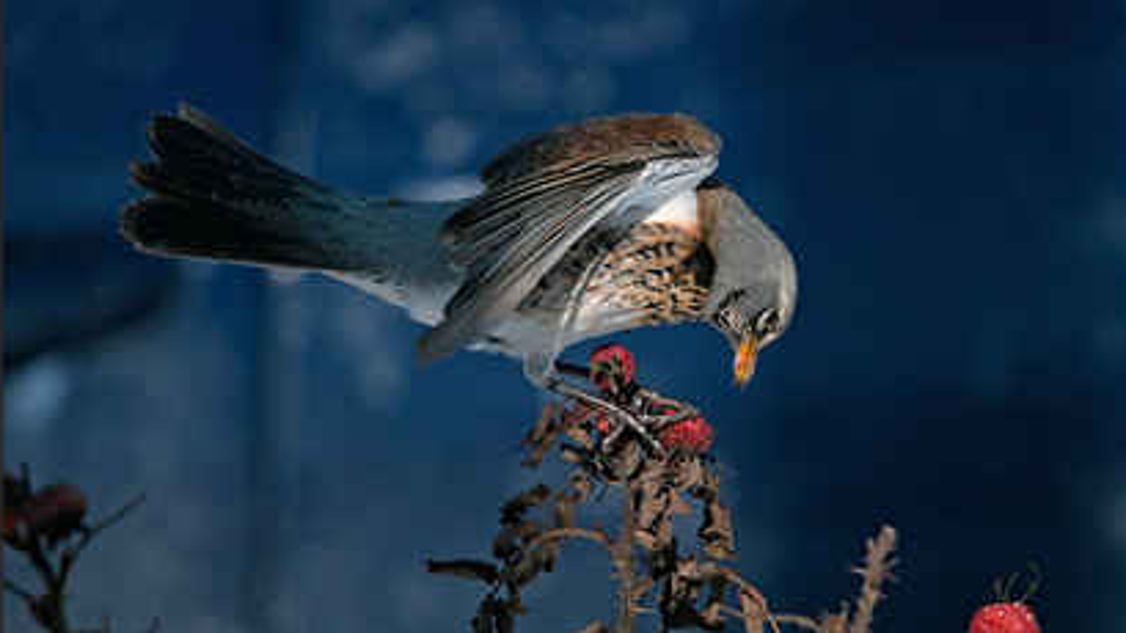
1. How broad is the bird seen at column 494, row 243 (metres)? No need to be exact. Use a full sentence.
The width of the bird seen at column 494, row 243 is 0.07m.
